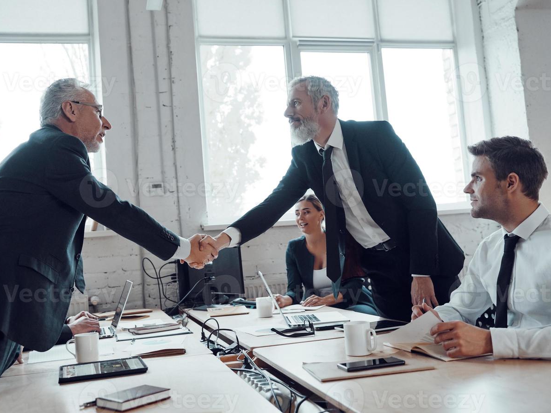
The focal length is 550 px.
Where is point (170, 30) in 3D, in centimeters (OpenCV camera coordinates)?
(-84, -141, 435)

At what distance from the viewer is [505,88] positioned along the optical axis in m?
4.98

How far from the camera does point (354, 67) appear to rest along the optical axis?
204 inches

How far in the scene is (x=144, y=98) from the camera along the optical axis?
425 centimetres

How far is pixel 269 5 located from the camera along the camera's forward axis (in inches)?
193

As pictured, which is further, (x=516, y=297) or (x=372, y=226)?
(x=372, y=226)

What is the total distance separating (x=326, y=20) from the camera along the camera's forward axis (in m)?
5.06

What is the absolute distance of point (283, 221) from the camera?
4.50 m

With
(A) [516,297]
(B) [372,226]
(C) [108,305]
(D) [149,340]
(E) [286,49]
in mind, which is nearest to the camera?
(A) [516,297]

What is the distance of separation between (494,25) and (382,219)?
11.7 feet

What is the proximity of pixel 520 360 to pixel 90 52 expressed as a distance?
13.2 ft

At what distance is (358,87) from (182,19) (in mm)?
1755

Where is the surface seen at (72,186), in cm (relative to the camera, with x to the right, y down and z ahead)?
(-68, -7, 180)

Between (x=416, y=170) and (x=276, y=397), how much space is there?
4.35 ft

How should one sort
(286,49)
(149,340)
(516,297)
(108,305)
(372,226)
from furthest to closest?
(286,49) > (108,305) > (372,226) > (149,340) > (516,297)

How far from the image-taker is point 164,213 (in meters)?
4.21

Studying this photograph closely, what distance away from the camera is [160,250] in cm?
221

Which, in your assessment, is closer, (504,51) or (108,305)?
(108,305)

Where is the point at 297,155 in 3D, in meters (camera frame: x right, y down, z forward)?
(0.11, -0.25, 2.75)

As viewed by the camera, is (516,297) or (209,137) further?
(209,137)

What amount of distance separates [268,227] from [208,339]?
0.94 m

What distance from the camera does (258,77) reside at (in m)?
4.83

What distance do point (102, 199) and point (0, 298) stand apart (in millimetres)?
516
